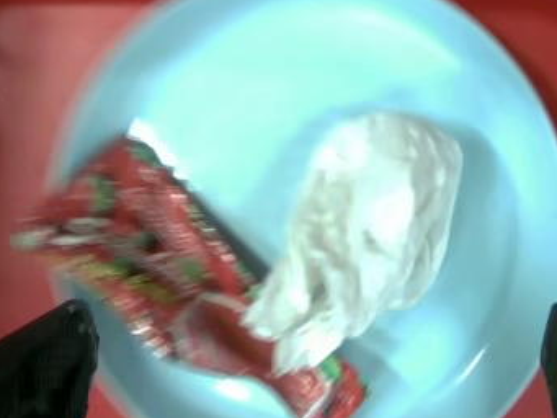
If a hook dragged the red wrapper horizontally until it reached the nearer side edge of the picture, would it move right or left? left
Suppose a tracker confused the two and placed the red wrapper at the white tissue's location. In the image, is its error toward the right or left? right
